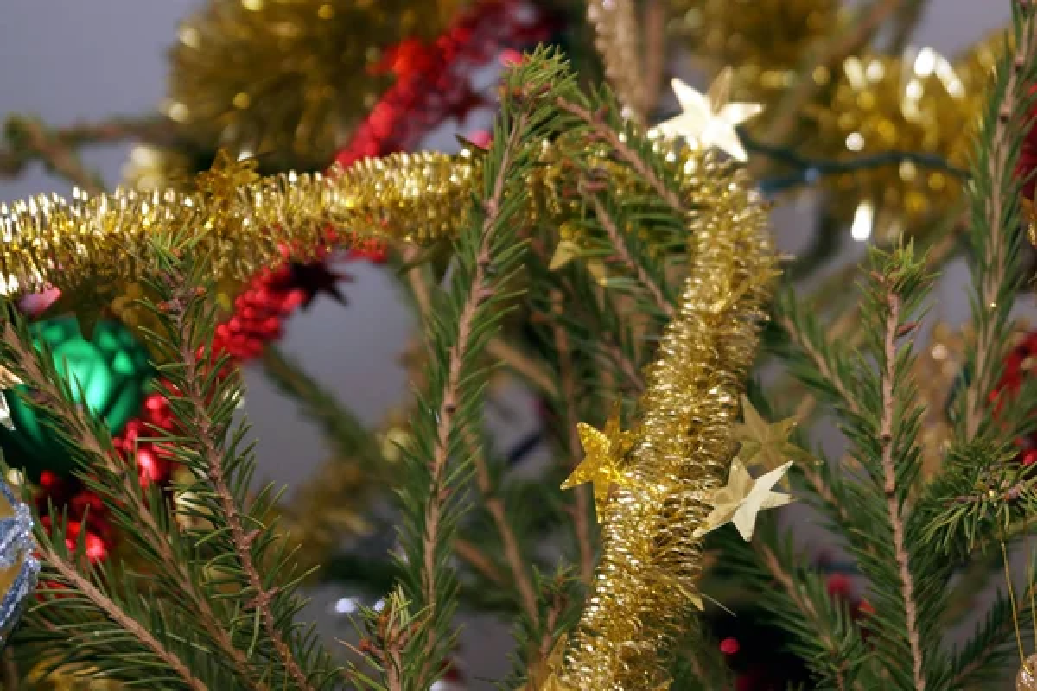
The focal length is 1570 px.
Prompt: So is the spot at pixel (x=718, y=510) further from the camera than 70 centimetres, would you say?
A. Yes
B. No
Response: B

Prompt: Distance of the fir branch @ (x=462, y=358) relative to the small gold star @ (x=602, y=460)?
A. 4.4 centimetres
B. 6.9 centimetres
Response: A

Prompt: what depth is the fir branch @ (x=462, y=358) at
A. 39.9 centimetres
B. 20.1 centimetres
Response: A

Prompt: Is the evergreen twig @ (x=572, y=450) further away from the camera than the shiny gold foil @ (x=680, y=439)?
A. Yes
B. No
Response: A

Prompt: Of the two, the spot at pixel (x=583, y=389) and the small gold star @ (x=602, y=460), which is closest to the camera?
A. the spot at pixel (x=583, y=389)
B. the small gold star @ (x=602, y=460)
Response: B

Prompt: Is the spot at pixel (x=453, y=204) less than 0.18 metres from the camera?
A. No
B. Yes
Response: A

